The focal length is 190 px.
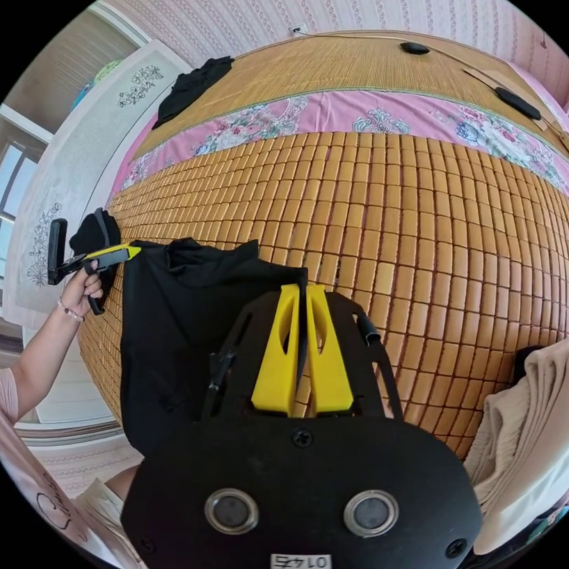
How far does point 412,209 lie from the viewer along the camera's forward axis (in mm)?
249

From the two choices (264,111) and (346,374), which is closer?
(346,374)

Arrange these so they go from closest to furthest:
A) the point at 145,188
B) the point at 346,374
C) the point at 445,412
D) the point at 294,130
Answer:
1. the point at 346,374
2. the point at 445,412
3. the point at 294,130
4. the point at 145,188

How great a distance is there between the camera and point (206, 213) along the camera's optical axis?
0.417 metres

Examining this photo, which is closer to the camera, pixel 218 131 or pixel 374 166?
pixel 374 166

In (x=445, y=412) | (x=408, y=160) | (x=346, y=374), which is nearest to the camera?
(x=346, y=374)

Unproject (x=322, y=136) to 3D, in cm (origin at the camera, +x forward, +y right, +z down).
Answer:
(33.7, 7.4, -31.2)

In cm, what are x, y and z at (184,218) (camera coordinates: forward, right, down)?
(45.2, -25.9, -16.7)

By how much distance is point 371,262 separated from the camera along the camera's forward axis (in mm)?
260

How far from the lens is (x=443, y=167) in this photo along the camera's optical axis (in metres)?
0.233

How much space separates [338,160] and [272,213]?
0.529 ft

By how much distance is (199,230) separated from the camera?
1.355 feet

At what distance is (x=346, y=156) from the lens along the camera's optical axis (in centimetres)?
30.8

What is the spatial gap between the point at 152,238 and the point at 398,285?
24.53 inches

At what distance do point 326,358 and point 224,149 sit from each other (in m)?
0.596

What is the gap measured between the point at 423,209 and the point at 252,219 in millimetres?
298

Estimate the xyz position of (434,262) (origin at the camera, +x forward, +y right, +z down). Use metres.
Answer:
(0.225, 0.212, -0.031)

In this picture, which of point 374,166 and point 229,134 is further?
point 229,134

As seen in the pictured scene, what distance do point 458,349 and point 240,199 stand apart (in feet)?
1.542

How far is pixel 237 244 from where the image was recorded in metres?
0.359

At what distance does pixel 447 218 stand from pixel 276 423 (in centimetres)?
33.9

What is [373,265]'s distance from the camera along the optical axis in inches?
10.14

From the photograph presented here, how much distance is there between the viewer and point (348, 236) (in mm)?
279
